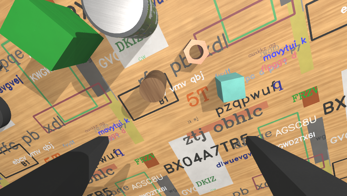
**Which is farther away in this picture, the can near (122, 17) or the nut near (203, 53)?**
nut

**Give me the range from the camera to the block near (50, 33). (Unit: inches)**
7.5

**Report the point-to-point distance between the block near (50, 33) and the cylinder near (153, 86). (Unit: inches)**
5.6

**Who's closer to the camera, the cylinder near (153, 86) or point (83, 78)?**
cylinder near (153, 86)

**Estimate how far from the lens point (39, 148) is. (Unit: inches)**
14.1

